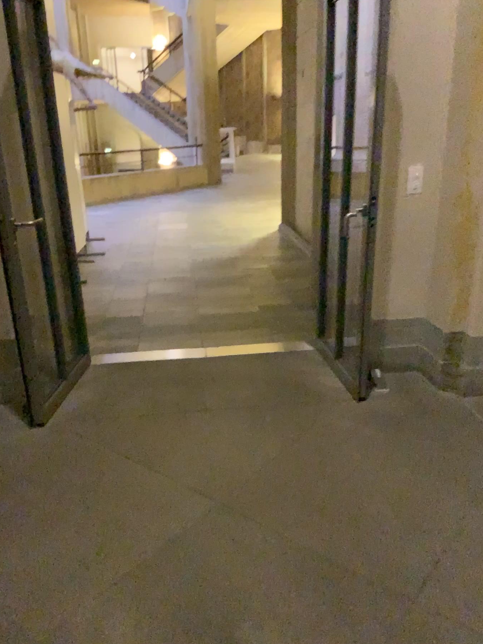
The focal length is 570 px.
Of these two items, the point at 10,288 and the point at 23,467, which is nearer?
the point at 23,467

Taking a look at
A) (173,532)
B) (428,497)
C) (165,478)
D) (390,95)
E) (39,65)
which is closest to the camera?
(173,532)

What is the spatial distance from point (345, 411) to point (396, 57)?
6.09ft

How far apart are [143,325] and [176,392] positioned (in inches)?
46.2

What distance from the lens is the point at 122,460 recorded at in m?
2.65

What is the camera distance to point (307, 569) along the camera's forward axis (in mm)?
1981

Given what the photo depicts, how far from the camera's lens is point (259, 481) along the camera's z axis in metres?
2.47

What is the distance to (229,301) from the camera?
4.82 m

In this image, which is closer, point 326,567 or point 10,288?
point 326,567

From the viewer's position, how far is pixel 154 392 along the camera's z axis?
3.30 metres

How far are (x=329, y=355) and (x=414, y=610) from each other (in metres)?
1.87

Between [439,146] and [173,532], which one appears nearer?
[173,532]

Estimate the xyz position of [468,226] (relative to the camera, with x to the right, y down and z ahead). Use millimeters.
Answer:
(1186, -498, 2984)

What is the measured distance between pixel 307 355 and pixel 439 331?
84cm

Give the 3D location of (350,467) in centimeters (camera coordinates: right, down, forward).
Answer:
(49, 65, 254)

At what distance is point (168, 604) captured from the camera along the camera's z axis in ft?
6.09

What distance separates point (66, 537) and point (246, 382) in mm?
1494

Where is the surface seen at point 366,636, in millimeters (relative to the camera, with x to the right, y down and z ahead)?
(377, 950, 1724)

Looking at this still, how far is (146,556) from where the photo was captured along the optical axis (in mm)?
2061

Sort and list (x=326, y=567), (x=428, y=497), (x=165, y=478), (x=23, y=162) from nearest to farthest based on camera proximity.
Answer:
1. (x=326, y=567)
2. (x=428, y=497)
3. (x=165, y=478)
4. (x=23, y=162)

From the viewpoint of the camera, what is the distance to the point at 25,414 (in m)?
3.04

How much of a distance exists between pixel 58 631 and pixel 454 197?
2.65m

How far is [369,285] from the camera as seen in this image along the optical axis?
10.9 feet
